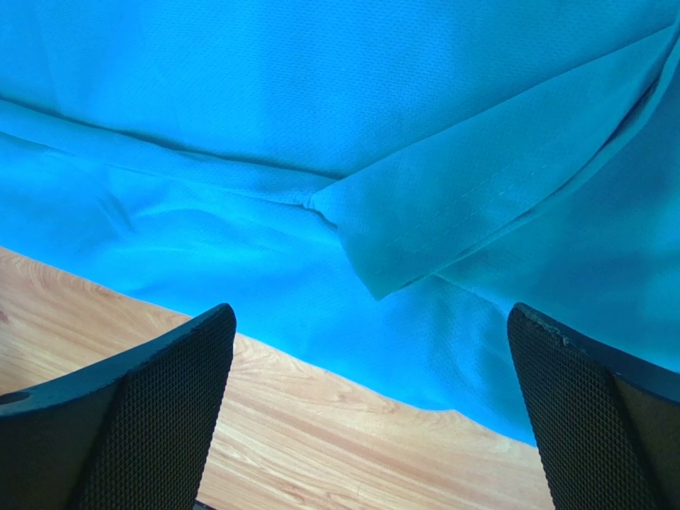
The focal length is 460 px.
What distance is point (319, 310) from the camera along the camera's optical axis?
22.0 centimetres

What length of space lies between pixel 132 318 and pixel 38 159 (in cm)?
10.3

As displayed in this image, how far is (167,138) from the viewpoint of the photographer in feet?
0.724

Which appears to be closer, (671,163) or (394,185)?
(671,163)

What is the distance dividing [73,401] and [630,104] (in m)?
0.160

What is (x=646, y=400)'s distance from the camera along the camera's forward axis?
0.226ft

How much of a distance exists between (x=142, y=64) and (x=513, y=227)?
0.174 m

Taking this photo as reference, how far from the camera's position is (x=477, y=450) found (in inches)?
8.69

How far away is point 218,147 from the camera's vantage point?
0.690 feet

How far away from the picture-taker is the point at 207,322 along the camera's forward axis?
127mm

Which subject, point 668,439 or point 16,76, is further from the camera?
point 16,76

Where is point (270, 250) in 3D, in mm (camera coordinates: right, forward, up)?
(-33, 220, 2)

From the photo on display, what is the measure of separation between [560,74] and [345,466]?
0.233 metres

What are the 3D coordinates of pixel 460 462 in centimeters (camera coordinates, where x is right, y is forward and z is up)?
(6.2, 22.9, -10.7)

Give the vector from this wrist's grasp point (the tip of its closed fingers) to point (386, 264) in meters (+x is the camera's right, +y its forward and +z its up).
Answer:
(0.008, 0.034, 0.013)

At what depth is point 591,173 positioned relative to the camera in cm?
14.6

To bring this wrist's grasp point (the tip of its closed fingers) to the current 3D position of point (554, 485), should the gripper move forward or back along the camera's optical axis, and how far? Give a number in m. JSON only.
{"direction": "back", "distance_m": 0.041}

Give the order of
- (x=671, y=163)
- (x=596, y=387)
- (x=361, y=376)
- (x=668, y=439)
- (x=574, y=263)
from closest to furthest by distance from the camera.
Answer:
(x=668, y=439), (x=596, y=387), (x=671, y=163), (x=574, y=263), (x=361, y=376)

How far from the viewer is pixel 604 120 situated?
137 mm

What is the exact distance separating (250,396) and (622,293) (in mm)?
209

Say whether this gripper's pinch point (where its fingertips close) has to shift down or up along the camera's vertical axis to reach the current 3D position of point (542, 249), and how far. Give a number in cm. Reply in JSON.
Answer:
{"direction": "up", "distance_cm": 1.9}

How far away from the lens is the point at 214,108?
7.95 inches

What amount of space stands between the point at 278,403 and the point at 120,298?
0.382 ft

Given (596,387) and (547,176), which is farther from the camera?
(547,176)

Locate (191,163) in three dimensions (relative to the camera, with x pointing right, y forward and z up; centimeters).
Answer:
(-6.6, 21.0, 4.1)

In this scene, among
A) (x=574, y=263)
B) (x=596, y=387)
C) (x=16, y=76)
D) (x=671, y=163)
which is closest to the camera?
(x=596, y=387)

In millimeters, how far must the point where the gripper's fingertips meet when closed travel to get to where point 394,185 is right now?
51
